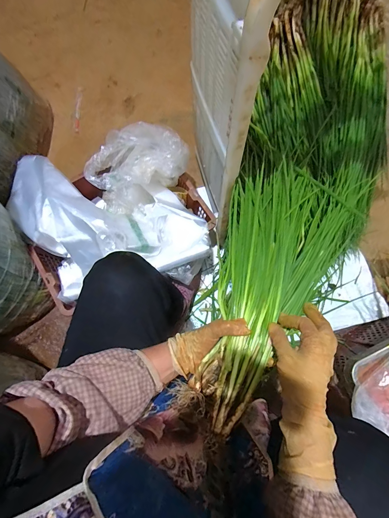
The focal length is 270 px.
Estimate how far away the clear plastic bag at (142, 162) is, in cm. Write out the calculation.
Endpoints: (103, 200), (182, 140)
Actual size ≈ 26.5 cm
Size in pixels = √((182 − 103)² + (200 − 140)²) = 99 px
Depth = focal length × actual size / size in pixels = 270 × 26.5 / 99 = 72.3 cm
